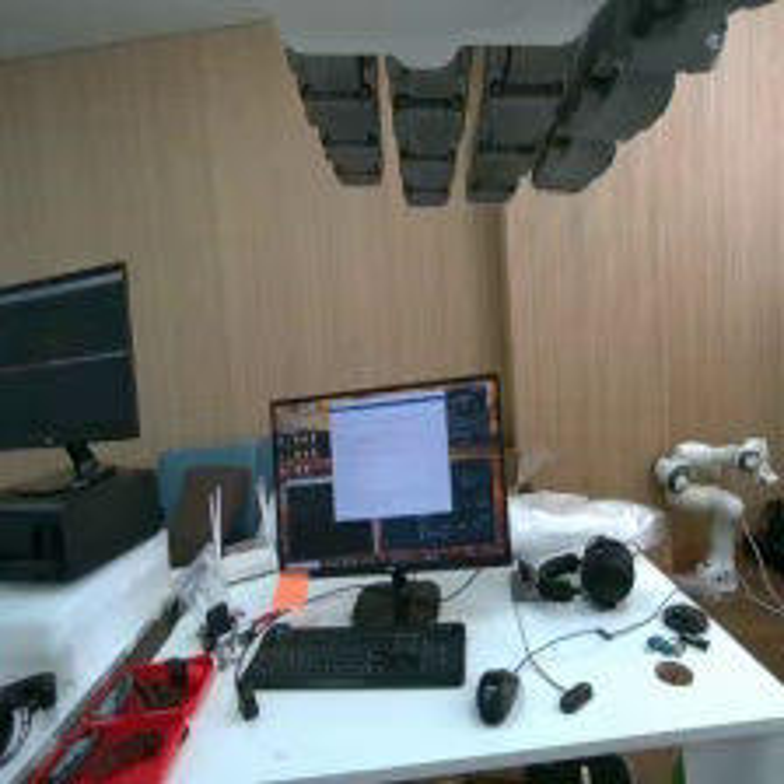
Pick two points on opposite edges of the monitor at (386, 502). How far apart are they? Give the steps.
Actual size: about 52.9 cm
Opposite edges: (279, 510), (506, 495)
Size in pixels = sqrt((506 - 279)^2 + (510 - 495)^2) = 227 px
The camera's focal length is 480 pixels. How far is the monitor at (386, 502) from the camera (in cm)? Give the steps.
Distance = focal length * actual size / size in pixels = 480 * 52.9 / 227 = 111.9 cm
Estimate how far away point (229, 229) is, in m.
2.796
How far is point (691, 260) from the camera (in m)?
2.582
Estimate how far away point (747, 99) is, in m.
2.553
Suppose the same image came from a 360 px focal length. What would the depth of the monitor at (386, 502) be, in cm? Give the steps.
Distance = focal length * actual size / size in pixels = 360 * 52.9 / 227 = 83.9 cm
